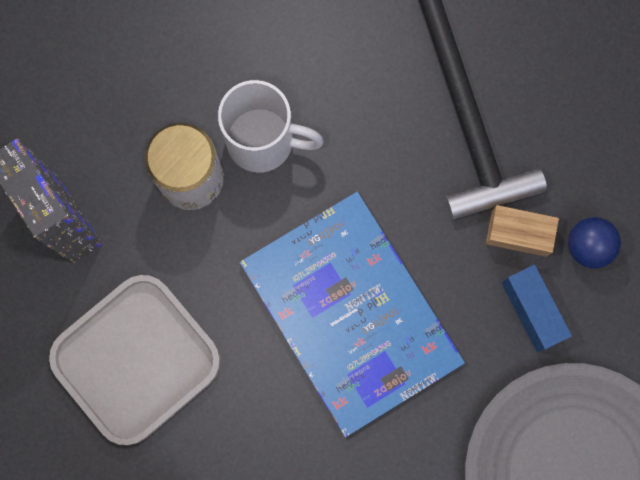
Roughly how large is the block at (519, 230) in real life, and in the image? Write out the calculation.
Real size ≈ 7.3 cm
Opposite edges: (489, 224), (554, 237)
Size in the image = sqrt((554 - 489)^2 + (237 - 224)^2) = 66 px
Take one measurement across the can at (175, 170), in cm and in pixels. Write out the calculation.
Real size ≈ 7.0 cm
Opposite edges: (154, 181), (215, 151)
Size in the image = sqrt((215 - 154)^2 + (181 - 151)^2) = 68 px
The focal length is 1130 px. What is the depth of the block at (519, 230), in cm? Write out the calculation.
Depth = focal length * real size / size in the image = 1130 * 7.3 / 66 = 125.0 cm
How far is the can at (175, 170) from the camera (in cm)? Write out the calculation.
Depth = focal length * real size / size in the image = 1130 * 7.0 / 68 = 116.3 cm
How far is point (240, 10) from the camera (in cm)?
131.5
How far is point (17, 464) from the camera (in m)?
1.23
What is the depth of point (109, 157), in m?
1.29
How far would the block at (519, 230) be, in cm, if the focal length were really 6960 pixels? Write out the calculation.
Depth = focal length * real size / size in the image = 6960 * 7.3 / 66 = 769.8 cm
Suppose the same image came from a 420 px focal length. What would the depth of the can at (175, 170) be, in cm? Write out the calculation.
Depth = focal length * real size / size in the image = 420 * 7.0 / 68 = 43.2 cm
